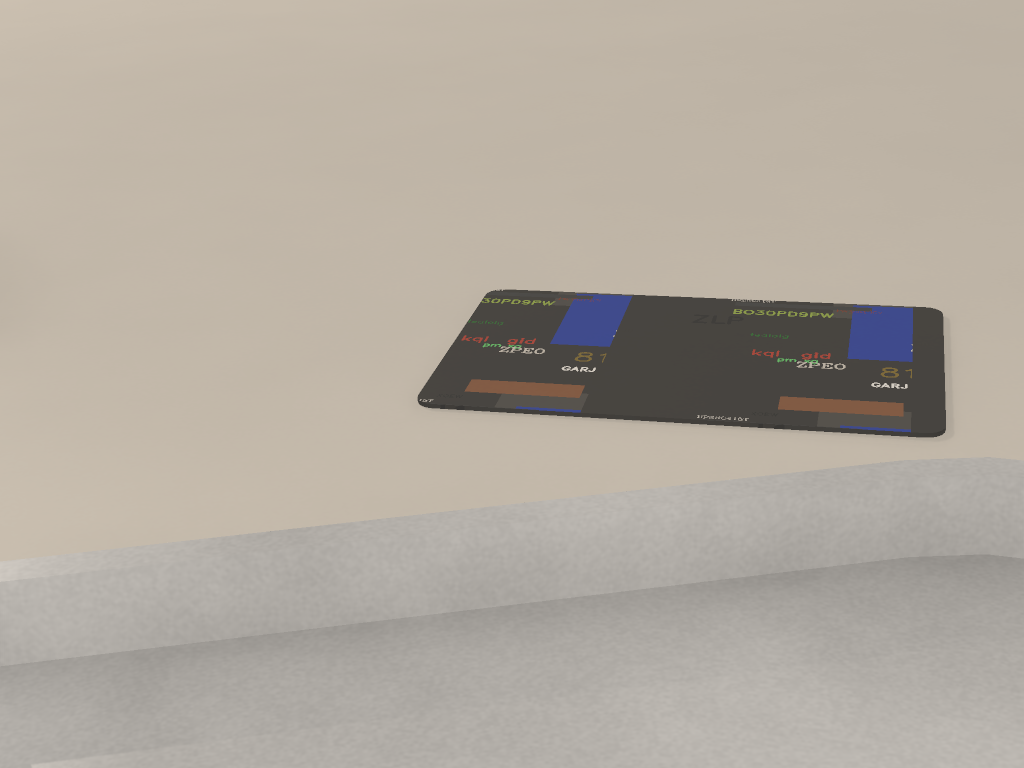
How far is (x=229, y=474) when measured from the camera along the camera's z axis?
0.252m

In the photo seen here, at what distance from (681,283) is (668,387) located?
0.170ft

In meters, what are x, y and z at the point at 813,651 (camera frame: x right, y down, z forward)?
(0.036, 0.032, 0.195)

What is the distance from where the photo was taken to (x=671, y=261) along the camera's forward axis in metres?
0.332

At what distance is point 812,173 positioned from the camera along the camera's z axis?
383 millimetres

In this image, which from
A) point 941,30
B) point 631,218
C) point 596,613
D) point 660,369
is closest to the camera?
point 596,613

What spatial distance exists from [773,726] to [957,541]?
4.6 cm

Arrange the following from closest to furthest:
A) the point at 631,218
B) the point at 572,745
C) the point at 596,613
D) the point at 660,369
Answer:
the point at 572,745 < the point at 596,613 < the point at 660,369 < the point at 631,218

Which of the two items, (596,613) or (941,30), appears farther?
(941,30)

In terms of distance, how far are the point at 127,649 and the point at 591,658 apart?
57mm

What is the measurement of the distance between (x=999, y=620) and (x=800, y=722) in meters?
0.034

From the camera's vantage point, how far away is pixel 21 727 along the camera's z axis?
0.616 feet

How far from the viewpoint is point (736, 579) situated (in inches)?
8.31

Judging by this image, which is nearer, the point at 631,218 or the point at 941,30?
the point at 631,218

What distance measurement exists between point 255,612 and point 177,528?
39mm

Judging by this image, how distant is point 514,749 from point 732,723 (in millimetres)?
25

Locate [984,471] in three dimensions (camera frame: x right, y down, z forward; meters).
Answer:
(0.061, 0.011, 0.211)

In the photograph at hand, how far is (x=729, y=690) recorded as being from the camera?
7.43 inches

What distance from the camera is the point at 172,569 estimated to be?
19.8 cm

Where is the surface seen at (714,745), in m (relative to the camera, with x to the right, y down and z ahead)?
(0.022, 0.040, 0.179)

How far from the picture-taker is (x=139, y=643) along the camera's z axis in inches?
7.93

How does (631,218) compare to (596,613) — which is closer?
(596,613)

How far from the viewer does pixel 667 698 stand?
18.8 centimetres
